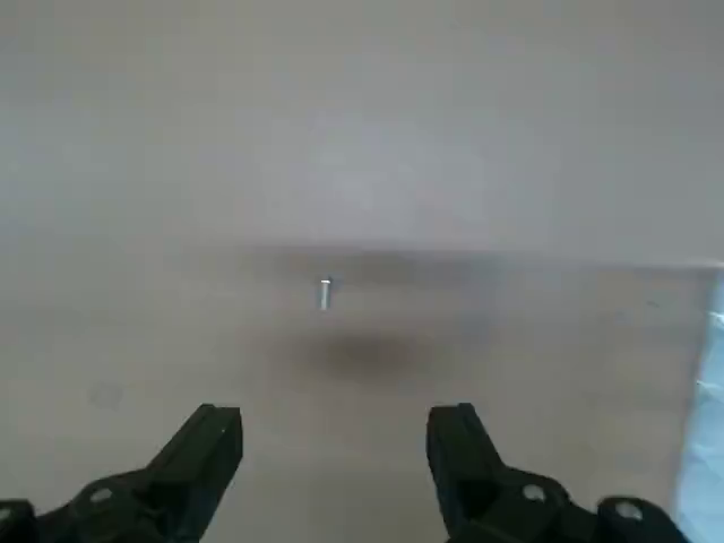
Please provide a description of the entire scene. A small, shiny, metallic cylindrical piece lies near the centre of a plain, pale greyish-beige surface. Two black gripper fingers with visible metal fasteners extend from the lower left and lower right. A light blue material is partly visible along the right edge, and the upper part of the view is a plain, pale grey area.
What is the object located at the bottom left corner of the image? It is one of the black fingers of a gripper.
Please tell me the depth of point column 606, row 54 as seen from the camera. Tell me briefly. In camera coordinates, point column 606, row 54 has a depth of 347 millimetres.
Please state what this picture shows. The picture shows a small, silvery, cylindrical object on a pale surface, with two black gripper fingers reaching in from the bottom of the view.
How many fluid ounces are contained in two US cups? Two US cups contain 16 US fluid ounces.
